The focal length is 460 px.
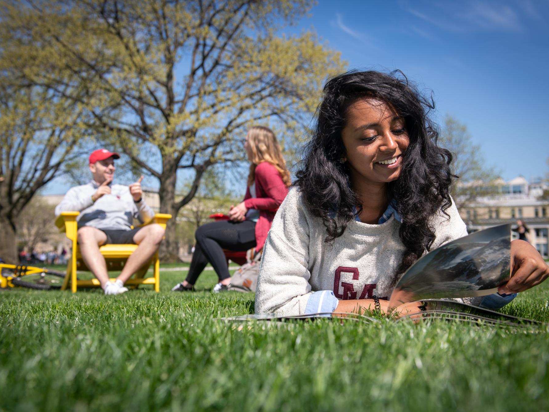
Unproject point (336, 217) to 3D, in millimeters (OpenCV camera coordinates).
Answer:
(327, 60, 2403)

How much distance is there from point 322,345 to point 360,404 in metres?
0.53

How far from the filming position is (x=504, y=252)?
190 centimetres

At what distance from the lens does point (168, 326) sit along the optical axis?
6.13ft

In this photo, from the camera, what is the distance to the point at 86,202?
573cm

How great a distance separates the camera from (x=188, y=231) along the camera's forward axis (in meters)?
65.8

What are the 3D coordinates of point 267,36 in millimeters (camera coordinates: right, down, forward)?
(-313, -7123, 19216)

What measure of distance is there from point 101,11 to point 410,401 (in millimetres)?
19900

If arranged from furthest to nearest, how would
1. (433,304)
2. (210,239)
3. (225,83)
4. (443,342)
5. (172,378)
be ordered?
1. (225,83)
2. (210,239)
3. (433,304)
4. (443,342)
5. (172,378)

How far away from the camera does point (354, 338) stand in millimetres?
1593

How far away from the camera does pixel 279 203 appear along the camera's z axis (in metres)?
5.23

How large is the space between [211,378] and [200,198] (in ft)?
101

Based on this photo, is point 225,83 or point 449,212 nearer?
point 449,212

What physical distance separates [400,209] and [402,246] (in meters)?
0.21

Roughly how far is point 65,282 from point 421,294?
5.56 metres

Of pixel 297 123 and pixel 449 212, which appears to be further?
pixel 297 123

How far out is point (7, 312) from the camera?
2.82 metres

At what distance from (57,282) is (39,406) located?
8.99 metres

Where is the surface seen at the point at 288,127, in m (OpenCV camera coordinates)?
(0.56, -3.09, 18.02)

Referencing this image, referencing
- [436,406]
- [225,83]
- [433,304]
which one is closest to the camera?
[436,406]

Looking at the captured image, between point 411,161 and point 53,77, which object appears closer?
point 411,161

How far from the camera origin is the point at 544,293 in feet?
15.4

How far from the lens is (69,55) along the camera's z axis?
18.0 m
